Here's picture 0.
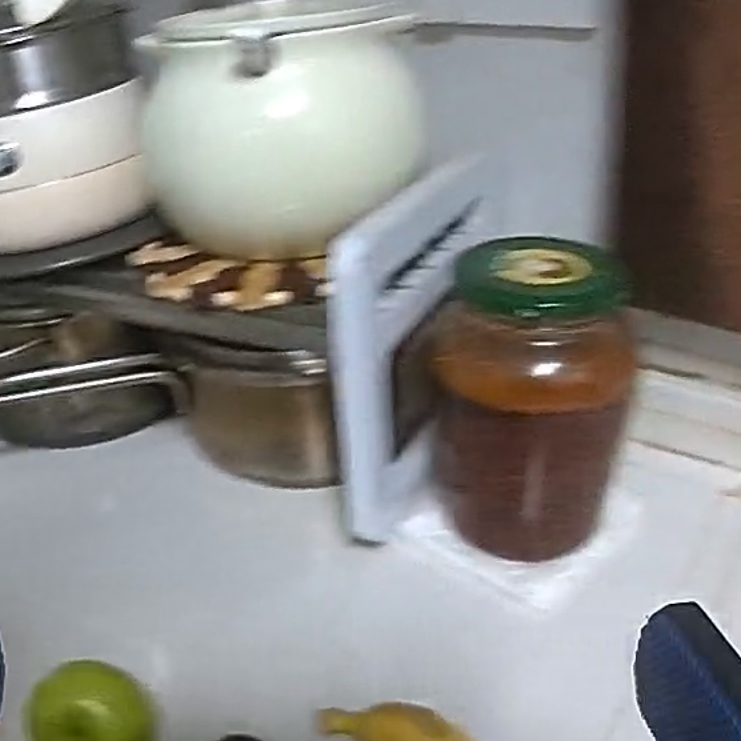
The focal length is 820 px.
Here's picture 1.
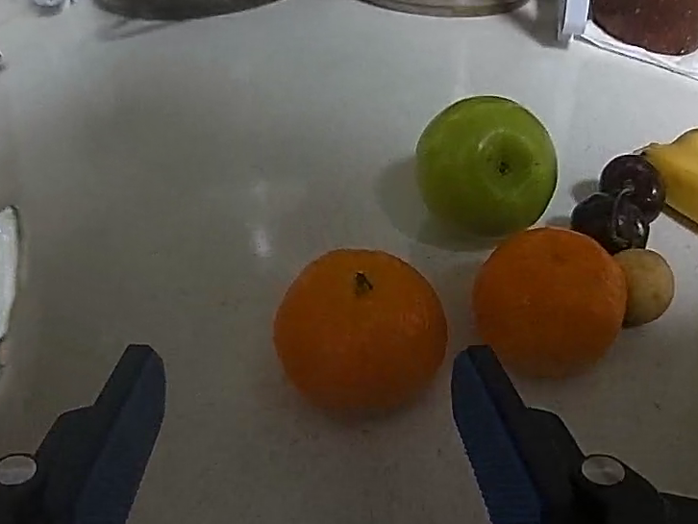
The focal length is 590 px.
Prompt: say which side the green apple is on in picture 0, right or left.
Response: left

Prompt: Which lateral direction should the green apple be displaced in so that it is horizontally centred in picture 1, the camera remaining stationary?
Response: left

